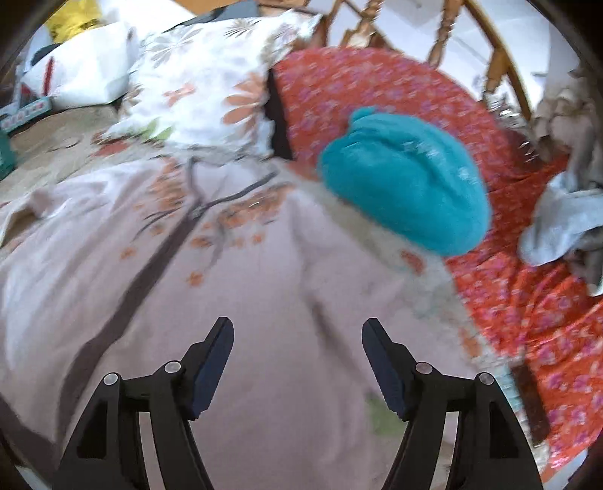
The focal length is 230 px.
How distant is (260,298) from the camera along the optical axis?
23.2 cm

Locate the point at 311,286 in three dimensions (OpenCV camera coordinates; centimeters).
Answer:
(1.5, 3.1, 26.5)

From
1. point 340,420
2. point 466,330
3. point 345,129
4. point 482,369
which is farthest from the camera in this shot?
point 345,129

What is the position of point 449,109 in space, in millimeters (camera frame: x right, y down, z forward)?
(409, -404, 427)

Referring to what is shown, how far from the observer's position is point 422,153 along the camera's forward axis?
36.3 centimetres

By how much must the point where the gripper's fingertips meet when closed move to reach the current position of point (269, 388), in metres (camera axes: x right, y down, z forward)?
(-0.023, 0.065, 0.032)

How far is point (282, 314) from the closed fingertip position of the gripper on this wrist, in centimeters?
9.8

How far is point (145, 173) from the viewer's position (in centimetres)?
35.7

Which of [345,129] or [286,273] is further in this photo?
[345,129]

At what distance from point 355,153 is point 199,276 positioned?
35.8cm

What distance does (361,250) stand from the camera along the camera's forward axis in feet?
1.156

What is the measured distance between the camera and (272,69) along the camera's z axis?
1.414ft

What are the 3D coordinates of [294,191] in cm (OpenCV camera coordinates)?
(-0.5, -12.9, 42.6)

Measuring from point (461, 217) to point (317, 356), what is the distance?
15.83 inches

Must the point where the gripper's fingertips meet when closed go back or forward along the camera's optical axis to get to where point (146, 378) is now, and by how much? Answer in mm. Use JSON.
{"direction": "back", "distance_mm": 67}

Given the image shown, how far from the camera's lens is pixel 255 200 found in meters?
0.365

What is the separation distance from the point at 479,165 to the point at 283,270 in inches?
26.18

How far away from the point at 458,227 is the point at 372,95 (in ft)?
1.225

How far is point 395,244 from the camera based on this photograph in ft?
1.289

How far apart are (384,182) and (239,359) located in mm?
372

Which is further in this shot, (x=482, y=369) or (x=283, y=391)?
(x=482, y=369)

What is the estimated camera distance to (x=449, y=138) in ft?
1.293

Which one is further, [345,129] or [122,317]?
[345,129]

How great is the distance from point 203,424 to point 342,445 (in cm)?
10.7

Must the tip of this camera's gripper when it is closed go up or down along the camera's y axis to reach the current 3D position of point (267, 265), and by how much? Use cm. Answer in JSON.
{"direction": "up", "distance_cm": 2.9}

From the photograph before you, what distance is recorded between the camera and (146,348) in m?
0.151

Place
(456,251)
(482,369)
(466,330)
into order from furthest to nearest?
(456,251) > (466,330) > (482,369)
